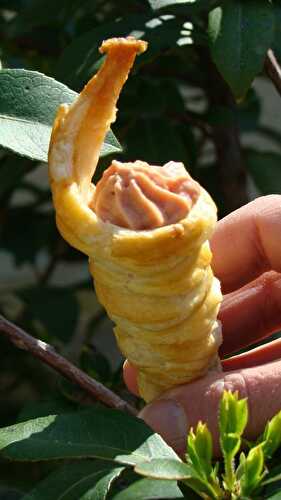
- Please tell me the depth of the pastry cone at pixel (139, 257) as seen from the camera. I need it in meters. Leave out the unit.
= 0.455
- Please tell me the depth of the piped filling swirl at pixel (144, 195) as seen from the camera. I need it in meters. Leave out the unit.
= 0.465
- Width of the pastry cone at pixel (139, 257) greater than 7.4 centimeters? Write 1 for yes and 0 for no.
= 0
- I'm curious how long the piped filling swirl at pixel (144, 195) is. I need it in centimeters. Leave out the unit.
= 3.3
